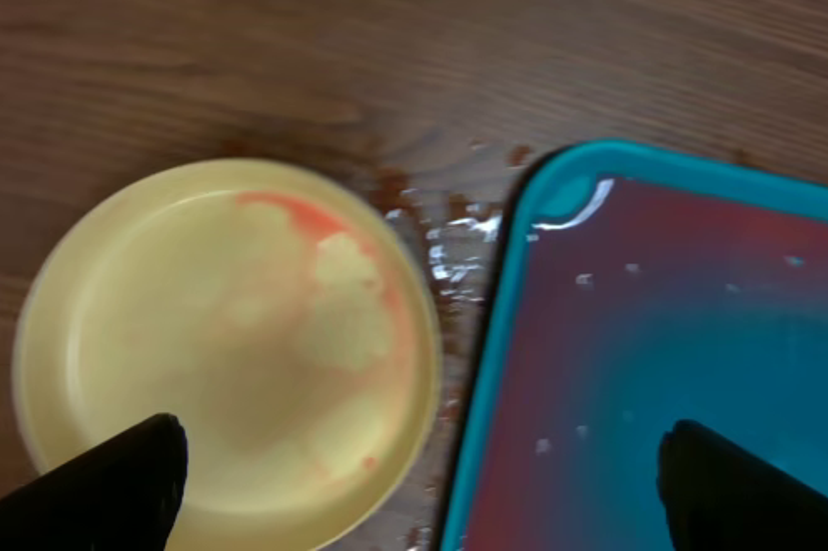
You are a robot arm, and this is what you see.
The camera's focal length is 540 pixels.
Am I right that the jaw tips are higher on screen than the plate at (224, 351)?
no
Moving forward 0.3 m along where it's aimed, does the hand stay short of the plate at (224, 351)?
no
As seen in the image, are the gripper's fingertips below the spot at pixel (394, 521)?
no
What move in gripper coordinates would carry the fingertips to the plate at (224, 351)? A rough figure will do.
0.10 m to the left, 0.09 m down, 0.15 m forward
